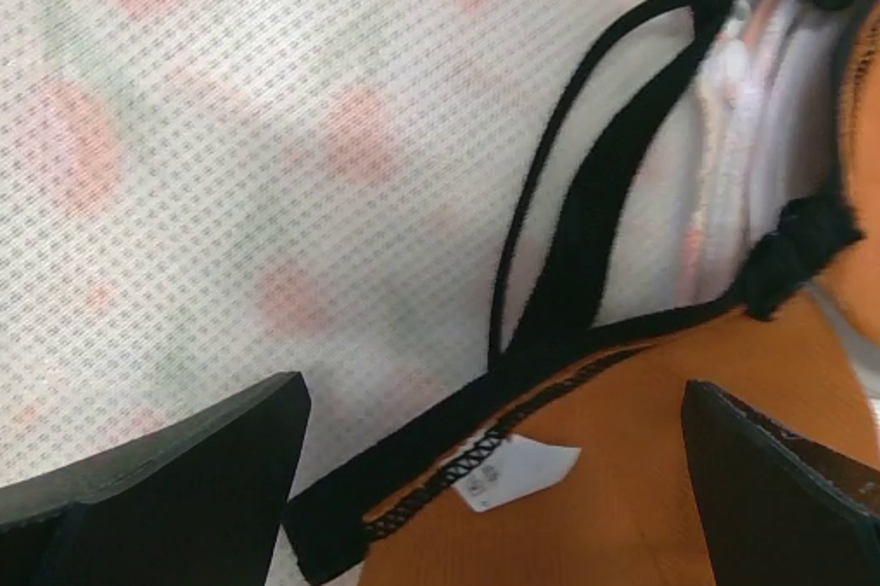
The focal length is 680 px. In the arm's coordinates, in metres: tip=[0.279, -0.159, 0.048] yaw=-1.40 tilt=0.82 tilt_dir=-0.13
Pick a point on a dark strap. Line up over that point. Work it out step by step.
Dark strap: pixel (566, 298)
Going straight down, the gripper lands at: (483, 384)
Gap right in the image ≈ 0.028 m
Gap up in the image ≈ 0.019 m
Image right, in the arm's axes = (cos(yaw), sin(yaw)) = (cos(-1.40), sin(-1.40)) = (0.170, -0.985)
Image up, in the arm's axes = (-sin(yaw), cos(yaw)) = (0.985, 0.170)
Move = gap right × image right + gap up × image up = 0.028 × (0.170, -0.985) + 0.019 × (0.985, 0.170) = (0.023, -0.024) m
New position = tip + move = (0.279, -0.159) + (0.023, -0.024) = (0.302, -0.183) m
Distance to move = √(0.023² + (-0.024)²) = 0.033 m
Already lined up (within 0.02 m)? 0.033 ≥ 0.02, so no
